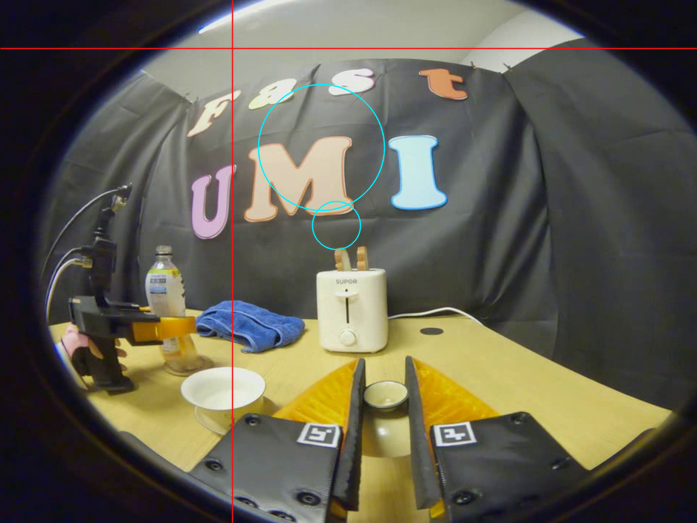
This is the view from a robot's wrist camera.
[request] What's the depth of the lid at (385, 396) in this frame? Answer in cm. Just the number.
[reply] 10.5
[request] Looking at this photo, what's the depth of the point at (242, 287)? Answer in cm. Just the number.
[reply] 77.1
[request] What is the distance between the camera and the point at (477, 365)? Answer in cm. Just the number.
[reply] 29.8
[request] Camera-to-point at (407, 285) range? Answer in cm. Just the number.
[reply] 66.4
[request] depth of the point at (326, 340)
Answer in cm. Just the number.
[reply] 43.8
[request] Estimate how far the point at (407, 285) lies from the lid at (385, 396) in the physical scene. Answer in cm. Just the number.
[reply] 58.0
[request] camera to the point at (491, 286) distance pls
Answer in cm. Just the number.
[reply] 57.7
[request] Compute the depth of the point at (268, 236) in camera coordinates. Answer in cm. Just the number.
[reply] 75.5
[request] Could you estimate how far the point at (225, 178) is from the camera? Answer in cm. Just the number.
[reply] 76.5
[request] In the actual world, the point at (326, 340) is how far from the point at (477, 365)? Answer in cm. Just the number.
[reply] 28.6
